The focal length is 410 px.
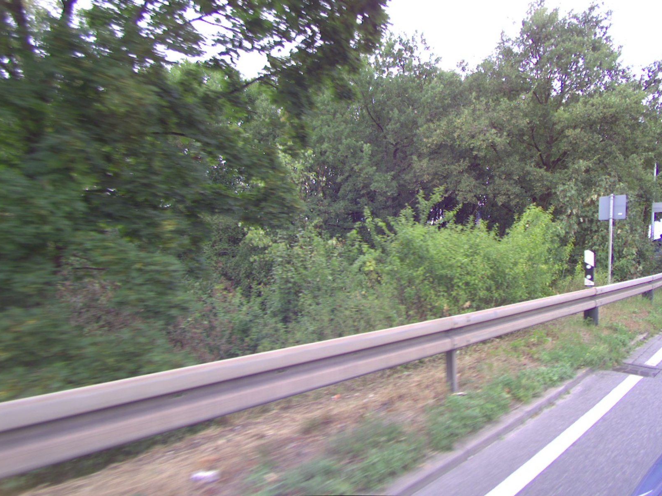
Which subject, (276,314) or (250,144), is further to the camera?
(276,314)

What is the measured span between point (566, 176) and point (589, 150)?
2.08 meters

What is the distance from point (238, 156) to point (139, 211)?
158 cm

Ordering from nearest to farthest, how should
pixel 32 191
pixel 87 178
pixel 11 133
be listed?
pixel 32 191
pixel 87 178
pixel 11 133

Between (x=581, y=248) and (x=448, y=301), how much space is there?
7107mm

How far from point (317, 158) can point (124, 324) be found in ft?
36.6

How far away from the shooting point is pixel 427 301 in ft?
24.2

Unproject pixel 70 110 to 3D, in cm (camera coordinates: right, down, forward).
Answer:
(-270, -137, 440)

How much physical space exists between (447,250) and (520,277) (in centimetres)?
189

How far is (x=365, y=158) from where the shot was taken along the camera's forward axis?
15.6m

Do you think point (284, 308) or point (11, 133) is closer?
point (11, 133)

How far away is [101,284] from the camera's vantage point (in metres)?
16.3

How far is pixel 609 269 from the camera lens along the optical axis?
916 cm

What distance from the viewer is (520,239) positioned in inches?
349

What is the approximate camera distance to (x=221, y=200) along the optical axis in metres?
6.41

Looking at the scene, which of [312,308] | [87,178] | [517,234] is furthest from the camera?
[312,308]

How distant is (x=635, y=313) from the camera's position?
292 inches

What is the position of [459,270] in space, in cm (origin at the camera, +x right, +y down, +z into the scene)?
(247, 41, 774)

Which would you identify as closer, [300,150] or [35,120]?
[35,120]

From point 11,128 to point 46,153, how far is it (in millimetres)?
1333

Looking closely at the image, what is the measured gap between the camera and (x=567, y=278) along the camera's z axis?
1004cm

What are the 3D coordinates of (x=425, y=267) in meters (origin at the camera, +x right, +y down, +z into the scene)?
(1.81, 0.36, 7.74)

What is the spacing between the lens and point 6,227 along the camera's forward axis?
3.82 metres
